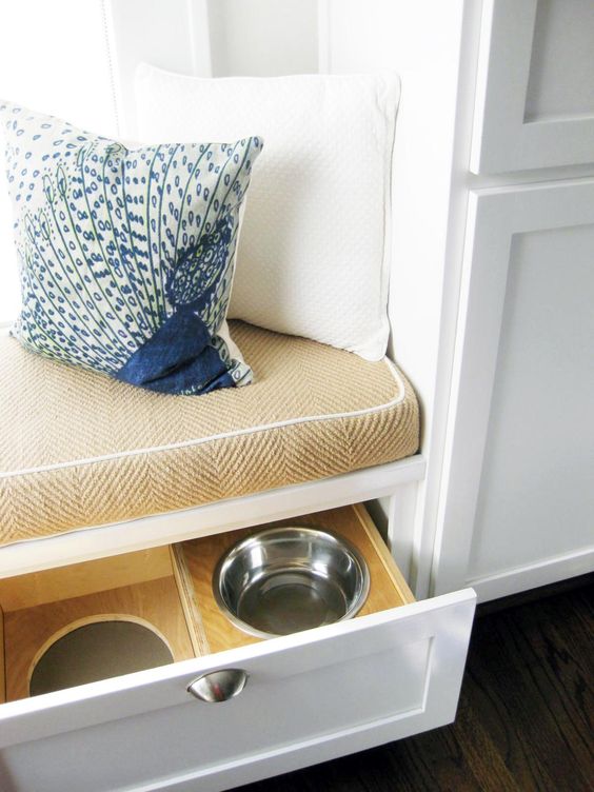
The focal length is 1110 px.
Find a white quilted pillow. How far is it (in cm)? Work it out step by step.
Pixel: (298, 193)
Opposite edges: (241, 77), (378, 357)
Apparent size = √((378 − 241)² + (357 − 77)²) = 312 px
Actual size ≈ 46.8 cm
Distance from the camera = focal length × actual size / apparent size = 1110 × 46.8 / 312 = 166.5 cm
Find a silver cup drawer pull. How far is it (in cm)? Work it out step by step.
Pixel: (218, 686)
Opposite edges: (189, 692), (246, 678)
Apparent size = √((246 − 189)² + (692 − 678)²) = 59 px
Actual size ≈ 7.5 cm
Distance from the camera = focal length × actual size / apparent size = 1110 × 7.5 / 59 = 141.1 cm
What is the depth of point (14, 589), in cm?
169.4
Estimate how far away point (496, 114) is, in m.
1.398
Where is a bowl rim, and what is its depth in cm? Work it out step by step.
Pixel: (277, 532)
Opposite edges: (212, 585), (368, 566)
Apparent size = √((368 − 212)² + (585 − 566)²) = 157 px
Actual size ≈ 23.9 cm
Distance from the camera = focal length × actual size / apparent size = 1110 × 23.9 / 157 = 169.0 cm
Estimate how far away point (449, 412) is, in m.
1.606
